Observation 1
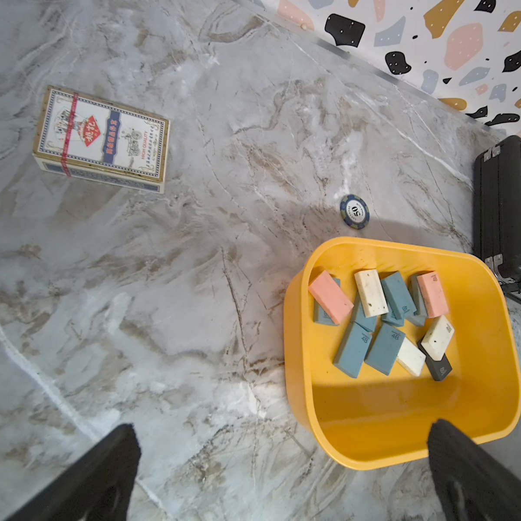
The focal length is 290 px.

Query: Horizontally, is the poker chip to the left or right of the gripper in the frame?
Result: right
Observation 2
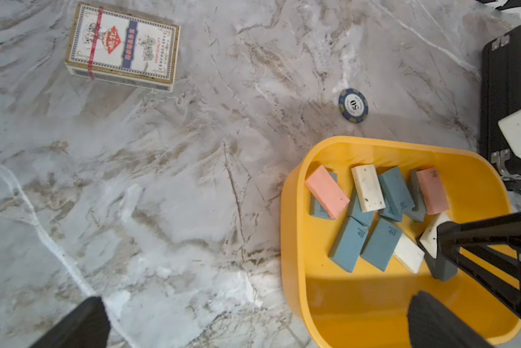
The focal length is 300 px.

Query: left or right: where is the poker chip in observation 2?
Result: right
